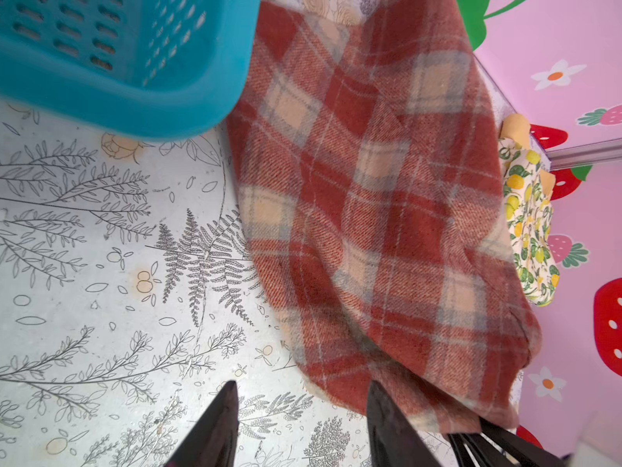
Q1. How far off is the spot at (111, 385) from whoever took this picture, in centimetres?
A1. 15.7 centimetres

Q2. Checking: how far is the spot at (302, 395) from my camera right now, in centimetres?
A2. 23.8 centimetres

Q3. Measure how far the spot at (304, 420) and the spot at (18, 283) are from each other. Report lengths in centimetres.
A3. 23.0 centimetres

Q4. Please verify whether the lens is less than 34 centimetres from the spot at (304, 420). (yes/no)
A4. yes

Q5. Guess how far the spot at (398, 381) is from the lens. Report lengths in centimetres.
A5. 21.7 centimetres

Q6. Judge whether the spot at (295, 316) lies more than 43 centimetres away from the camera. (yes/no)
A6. no

